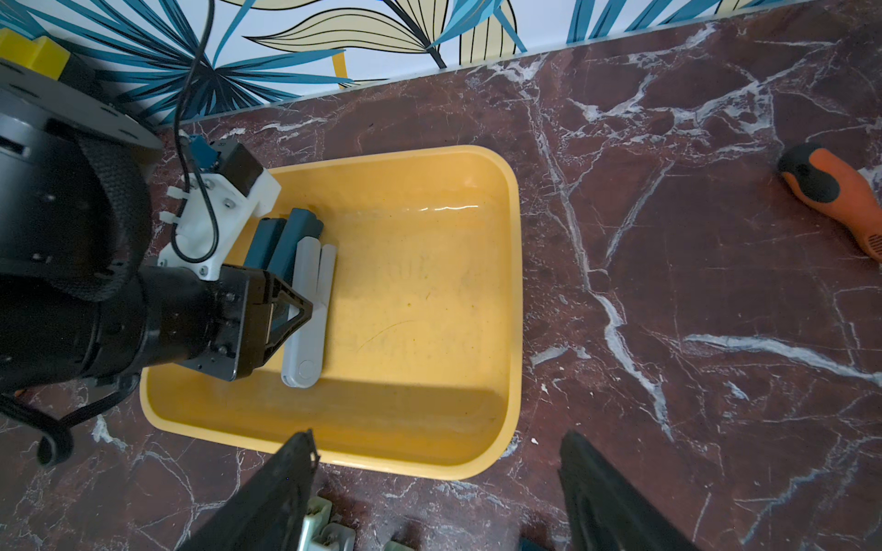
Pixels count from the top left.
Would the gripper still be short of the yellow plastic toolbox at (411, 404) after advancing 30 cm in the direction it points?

no

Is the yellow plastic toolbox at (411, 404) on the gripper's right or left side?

left

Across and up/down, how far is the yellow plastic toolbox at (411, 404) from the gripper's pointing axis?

left 2.2 cm / down 14.5 cm

